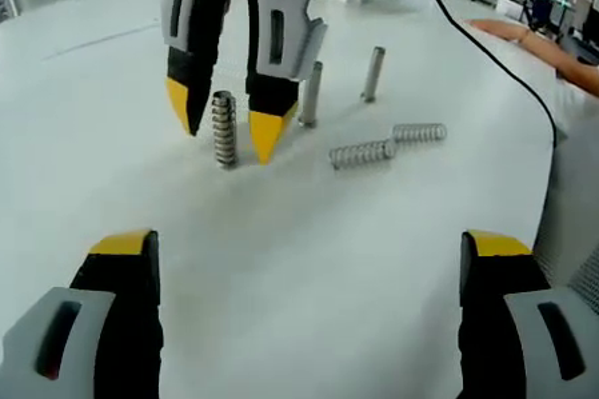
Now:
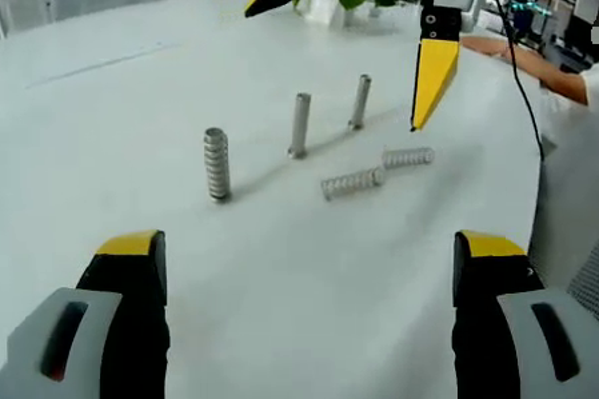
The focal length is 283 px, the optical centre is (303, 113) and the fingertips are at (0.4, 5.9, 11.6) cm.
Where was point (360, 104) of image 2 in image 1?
[373, 77]
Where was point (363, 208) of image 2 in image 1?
[371, 182]
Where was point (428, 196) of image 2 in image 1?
[438, 174]
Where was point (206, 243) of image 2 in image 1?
[210, 212]
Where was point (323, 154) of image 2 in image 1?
[333, 124]
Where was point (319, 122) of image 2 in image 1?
[331, 93]
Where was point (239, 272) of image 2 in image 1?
[242, 241]
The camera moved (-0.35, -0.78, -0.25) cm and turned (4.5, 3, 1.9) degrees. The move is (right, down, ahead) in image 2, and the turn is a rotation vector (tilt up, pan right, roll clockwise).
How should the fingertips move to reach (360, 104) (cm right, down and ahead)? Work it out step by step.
In image 1: (373, 77)
Lens distortion: small
Without the rotation = (373, 77) rotated by (-4.5, -3, -1.9) degrees = (356, 98)
Disparity in y = 98 - 104 = -6 px, too small to triangulate
Estimated depth: about 28.7 cm
Right of the camera = (x - centre x) * depth / focal length = (360 - 303) * 28.7 / 283 = 5.8 cm
Down from the camera = (y - centre y) * depth / focal length = (104 - 113) * 28.7 / 283 = -0.9 cm
From the fingertips = (right, down, depth) - fingertips = (5.8, -0.9, 28.7) - (0.4, 5.9, 11.6) = (5.4, -6.8, 17.1) cm
If I closed now, would that point be between the fingertips? no
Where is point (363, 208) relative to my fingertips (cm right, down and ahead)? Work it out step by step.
In image 1: (371, 182)
Lens distortion: small
Without the rotation = (371, 182) rotated by (-4.5, -3, -1.9) degrees = (359, 203)
Disparity in y = 203 - 208 = -5 px, too small to triangulate
Estimated depth: about 20.6 cm
Right of the camera: about 4.6 cm
Down from the camera: about 7.3 cm
From the fingertips = (right, down, depth) - fingertips = (4.6, 7.3, 20.6) - (0.4, 5.9, 11.6) = (4.2, 1.4, 9.0) cm
If I closed now, would that point be between the fingertips? no
